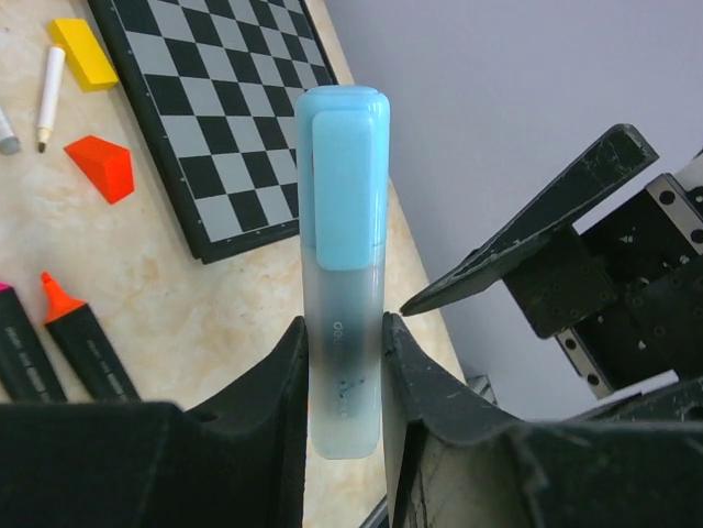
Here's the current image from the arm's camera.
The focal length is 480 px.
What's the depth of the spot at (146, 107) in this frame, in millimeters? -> About 363 millimeters
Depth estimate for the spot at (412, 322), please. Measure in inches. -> About 24.6 inches
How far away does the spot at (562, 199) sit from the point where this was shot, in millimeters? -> About 207 millimeters
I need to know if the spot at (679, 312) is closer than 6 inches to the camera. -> No
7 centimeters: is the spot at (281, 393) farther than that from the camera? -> Yes
